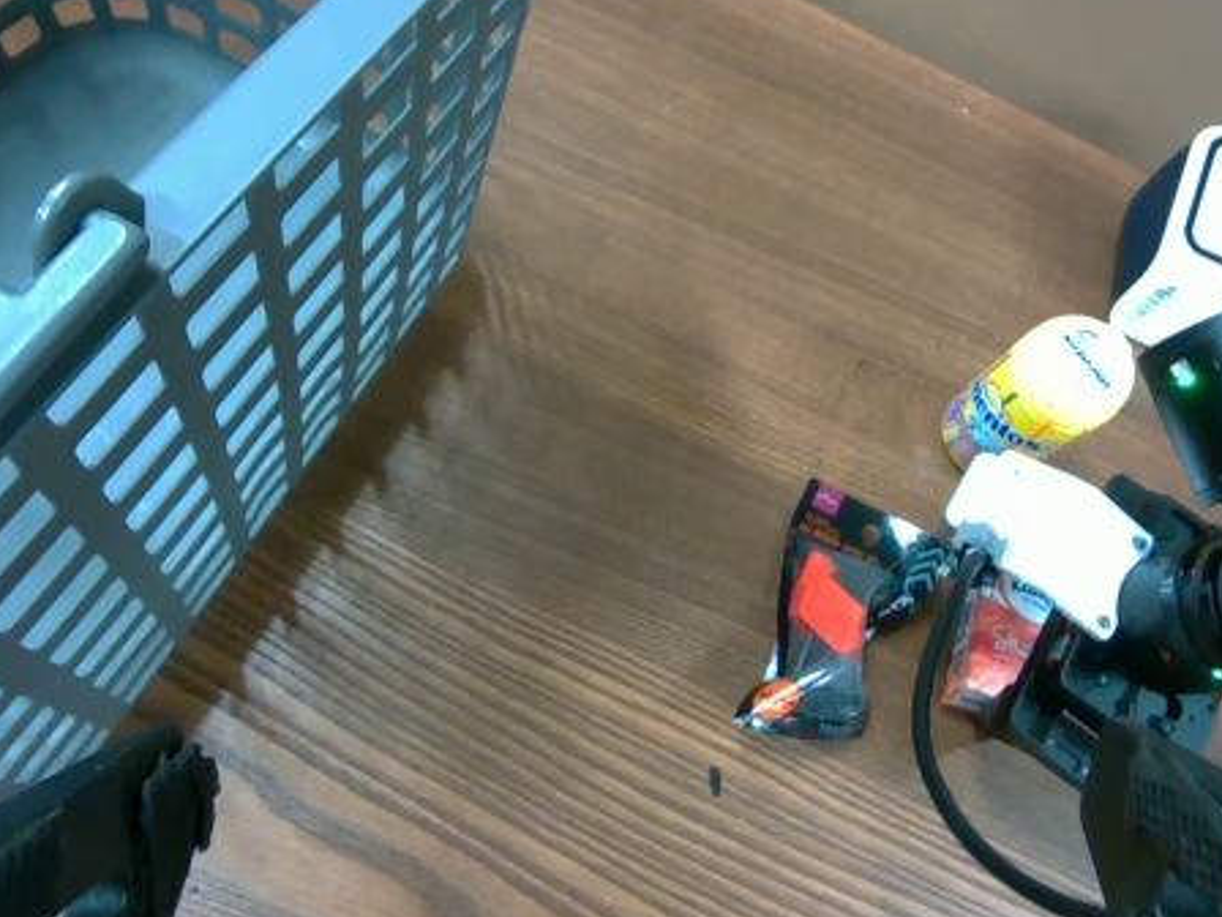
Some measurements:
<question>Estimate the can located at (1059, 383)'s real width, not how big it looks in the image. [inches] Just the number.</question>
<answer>2.1</answer>
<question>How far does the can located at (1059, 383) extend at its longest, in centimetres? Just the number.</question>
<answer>10.6</answer>
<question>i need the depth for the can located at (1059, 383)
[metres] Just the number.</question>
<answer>0.429</answer>
